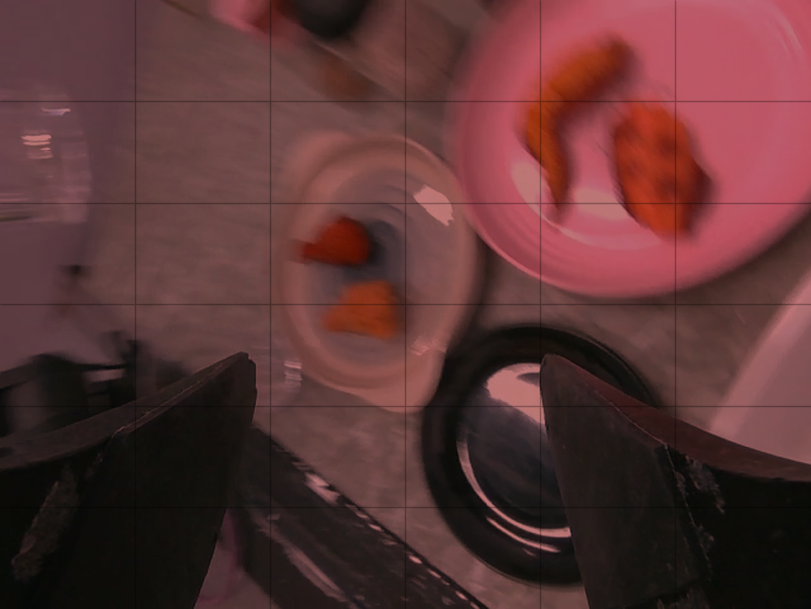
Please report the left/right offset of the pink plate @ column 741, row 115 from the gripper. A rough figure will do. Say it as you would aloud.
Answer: Right by seven inches
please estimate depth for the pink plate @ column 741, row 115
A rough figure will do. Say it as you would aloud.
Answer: Ten inches
